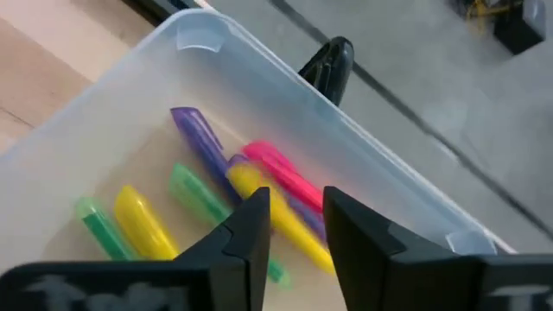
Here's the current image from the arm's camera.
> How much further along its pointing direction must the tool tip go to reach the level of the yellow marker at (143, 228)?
around 1.5 cm
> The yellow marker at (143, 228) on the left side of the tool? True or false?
true
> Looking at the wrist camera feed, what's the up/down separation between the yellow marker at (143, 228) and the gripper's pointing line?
down by 2.4 cm
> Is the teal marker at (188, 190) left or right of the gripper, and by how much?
left by 5.5 cm
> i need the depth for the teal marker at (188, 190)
around 14.6 cm
